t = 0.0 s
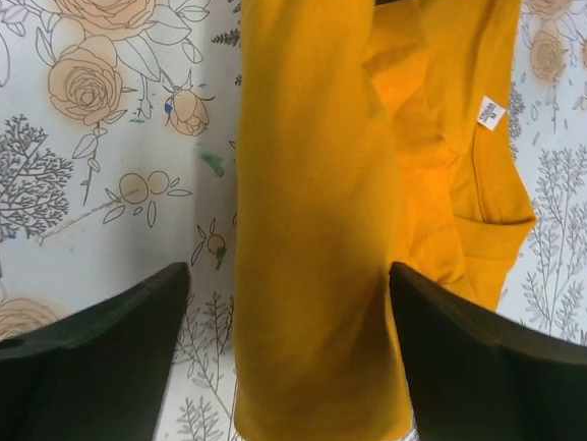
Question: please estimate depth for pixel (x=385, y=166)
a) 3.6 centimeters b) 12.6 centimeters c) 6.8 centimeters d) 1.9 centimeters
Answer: b

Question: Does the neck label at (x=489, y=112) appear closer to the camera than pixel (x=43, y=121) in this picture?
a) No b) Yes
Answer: a

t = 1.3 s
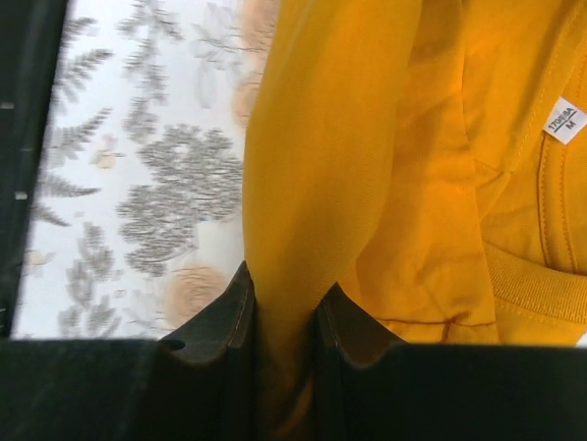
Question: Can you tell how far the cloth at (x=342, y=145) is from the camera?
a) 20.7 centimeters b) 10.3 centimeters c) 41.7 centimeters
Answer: b

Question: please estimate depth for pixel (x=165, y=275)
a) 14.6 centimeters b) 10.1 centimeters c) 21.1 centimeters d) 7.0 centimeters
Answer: c

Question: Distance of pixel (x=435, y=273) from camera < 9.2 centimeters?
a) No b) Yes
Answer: a

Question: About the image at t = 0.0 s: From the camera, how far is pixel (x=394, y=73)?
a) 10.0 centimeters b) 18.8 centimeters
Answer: b

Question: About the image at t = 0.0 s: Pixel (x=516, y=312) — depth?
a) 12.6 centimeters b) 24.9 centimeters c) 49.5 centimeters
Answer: b

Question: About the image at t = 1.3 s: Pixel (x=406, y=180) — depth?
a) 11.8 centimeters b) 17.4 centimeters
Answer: b

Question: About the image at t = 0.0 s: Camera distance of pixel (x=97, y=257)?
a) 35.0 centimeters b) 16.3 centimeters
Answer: b

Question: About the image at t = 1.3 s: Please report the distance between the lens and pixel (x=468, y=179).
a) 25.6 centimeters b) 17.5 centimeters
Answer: b

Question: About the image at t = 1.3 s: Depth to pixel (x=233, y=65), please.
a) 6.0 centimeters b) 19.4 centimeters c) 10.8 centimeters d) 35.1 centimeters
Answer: b

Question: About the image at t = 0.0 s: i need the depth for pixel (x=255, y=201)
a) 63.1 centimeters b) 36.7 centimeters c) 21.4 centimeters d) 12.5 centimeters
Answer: d

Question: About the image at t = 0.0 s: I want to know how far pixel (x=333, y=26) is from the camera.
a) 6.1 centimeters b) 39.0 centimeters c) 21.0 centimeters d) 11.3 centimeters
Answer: d

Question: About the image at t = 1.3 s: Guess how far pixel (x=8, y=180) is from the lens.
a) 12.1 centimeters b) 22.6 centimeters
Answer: b

